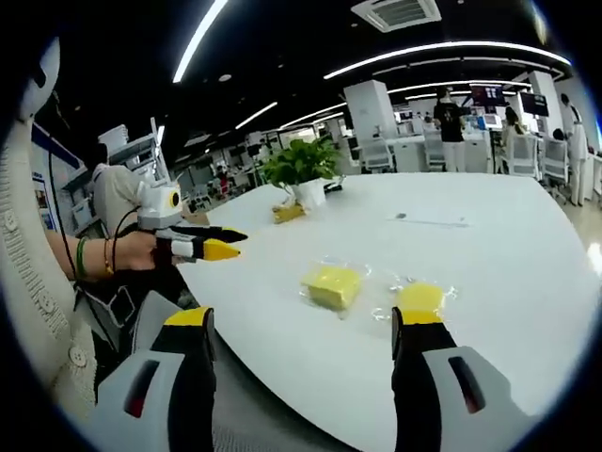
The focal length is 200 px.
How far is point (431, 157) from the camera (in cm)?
258.6
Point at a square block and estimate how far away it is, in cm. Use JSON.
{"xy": [332, 285], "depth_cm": 35.9}
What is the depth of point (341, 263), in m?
0.481
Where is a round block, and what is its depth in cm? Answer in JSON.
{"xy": [420, 301], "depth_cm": 25.1}
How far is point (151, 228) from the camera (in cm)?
24.2
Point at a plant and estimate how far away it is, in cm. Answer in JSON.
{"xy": [303, 169], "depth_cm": 83.1}
